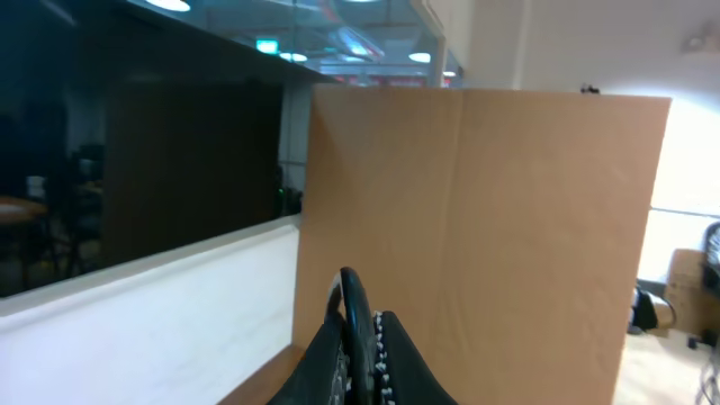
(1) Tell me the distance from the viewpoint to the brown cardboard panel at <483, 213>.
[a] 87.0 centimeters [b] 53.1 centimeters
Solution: a
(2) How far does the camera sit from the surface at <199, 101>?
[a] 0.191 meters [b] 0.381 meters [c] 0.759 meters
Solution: c
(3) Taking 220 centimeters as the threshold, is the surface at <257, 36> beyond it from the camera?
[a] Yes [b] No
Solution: b
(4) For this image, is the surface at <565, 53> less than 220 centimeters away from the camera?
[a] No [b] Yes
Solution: a
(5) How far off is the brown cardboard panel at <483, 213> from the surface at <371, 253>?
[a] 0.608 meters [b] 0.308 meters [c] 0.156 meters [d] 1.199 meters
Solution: b
